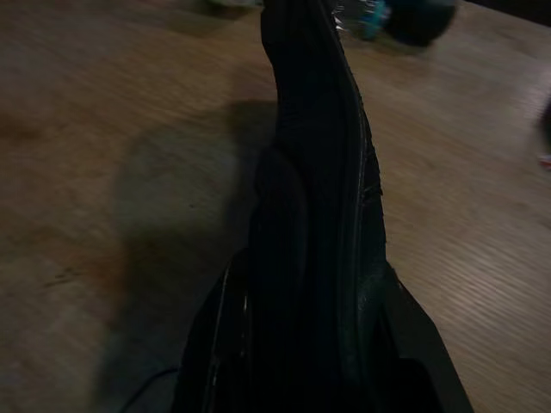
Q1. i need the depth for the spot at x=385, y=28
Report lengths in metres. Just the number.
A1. 0.300

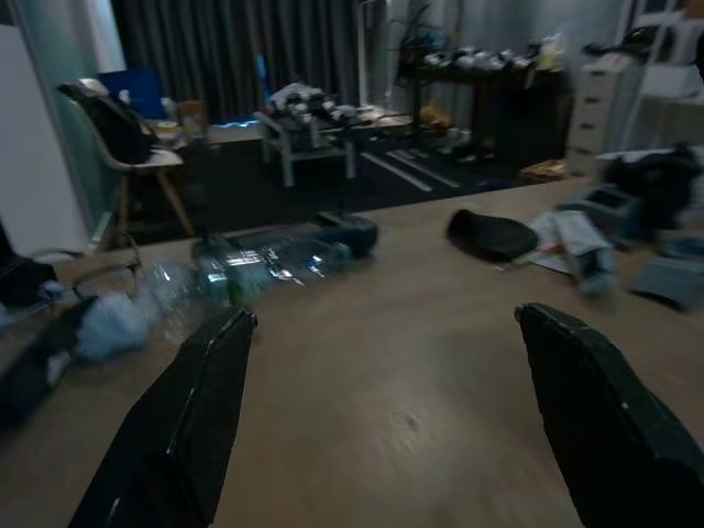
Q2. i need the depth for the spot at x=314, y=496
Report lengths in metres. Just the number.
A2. 0.251

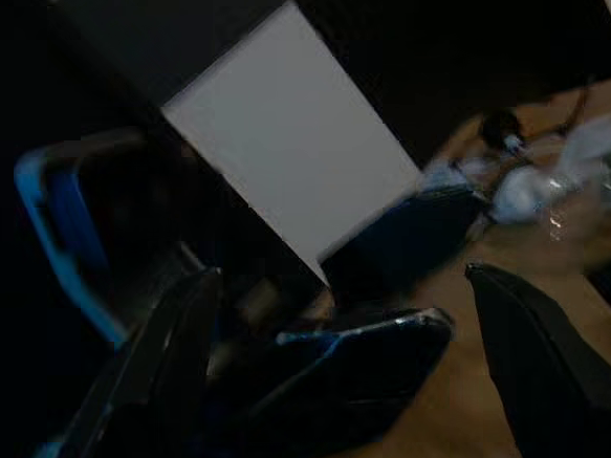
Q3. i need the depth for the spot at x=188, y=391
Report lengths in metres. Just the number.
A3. 0.083

